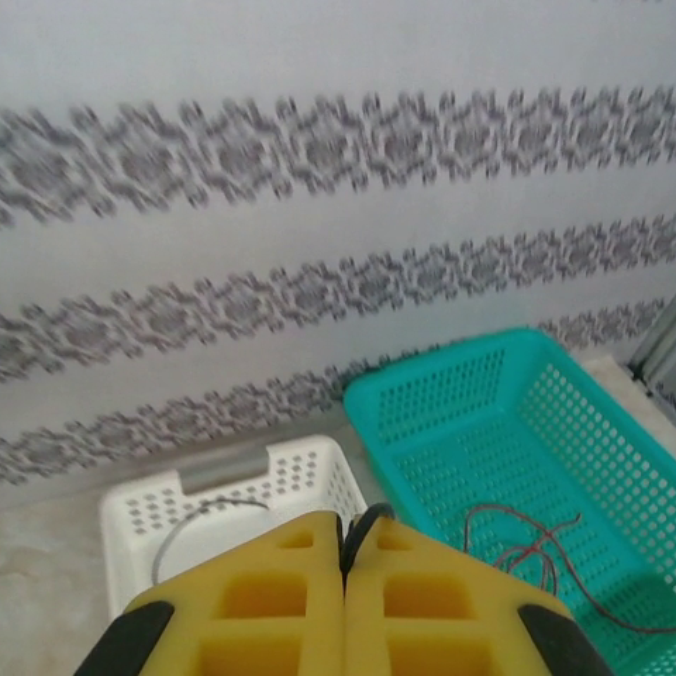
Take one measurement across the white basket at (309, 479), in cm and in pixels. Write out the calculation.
Physical size ~ 21.0 cm
Edges: (105, 555), (344, 459)
Size in pixels = sqrt((344 - 105)**2 + (555 - 459)**2) = 258 px
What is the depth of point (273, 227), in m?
0.411
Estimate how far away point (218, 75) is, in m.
0.322
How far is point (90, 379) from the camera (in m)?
0.448
